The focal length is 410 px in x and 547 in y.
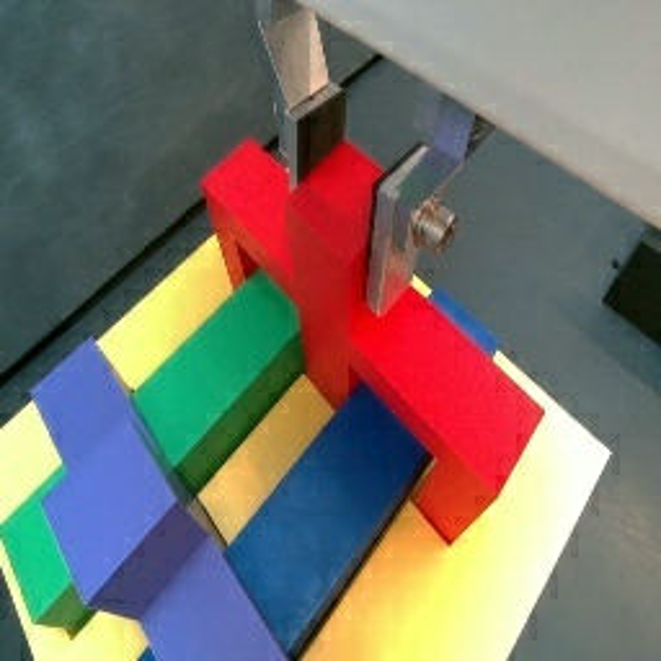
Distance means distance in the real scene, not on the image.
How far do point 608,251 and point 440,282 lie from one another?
0.132m

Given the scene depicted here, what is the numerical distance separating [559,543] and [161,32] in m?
0.365

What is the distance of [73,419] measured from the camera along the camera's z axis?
16.5cm

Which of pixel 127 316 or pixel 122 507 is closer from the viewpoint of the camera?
pixel 122 507

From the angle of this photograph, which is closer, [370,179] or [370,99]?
[370,179]

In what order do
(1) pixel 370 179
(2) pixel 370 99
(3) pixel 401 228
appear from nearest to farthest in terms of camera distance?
(3) pixel 401 228
(1) pixel 370 179
(2) pixel 370 99

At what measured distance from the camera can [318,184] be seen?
0.442 ft

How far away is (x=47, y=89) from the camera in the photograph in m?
0.283

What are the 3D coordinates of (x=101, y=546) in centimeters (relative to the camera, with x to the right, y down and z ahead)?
(-6.3, 4.6, 11.5)

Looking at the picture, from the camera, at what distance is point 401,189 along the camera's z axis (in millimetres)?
106

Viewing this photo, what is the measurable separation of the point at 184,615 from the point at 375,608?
0.078 metres

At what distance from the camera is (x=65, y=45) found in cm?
28.6

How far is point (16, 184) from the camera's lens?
279 millimetres

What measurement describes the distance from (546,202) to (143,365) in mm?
318

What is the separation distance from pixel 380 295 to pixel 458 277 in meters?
0.195

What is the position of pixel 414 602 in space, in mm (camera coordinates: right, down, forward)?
(39, 85, 169)

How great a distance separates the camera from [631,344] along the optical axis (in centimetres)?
27.3

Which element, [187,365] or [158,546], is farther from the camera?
[187,365]

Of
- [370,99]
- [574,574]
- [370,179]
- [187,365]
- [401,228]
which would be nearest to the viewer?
[401,228]

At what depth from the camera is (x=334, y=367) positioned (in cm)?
17.5

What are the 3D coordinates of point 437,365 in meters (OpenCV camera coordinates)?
(0.040, 0.008, 0.142)

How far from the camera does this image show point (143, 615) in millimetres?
136

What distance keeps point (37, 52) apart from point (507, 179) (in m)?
0.366
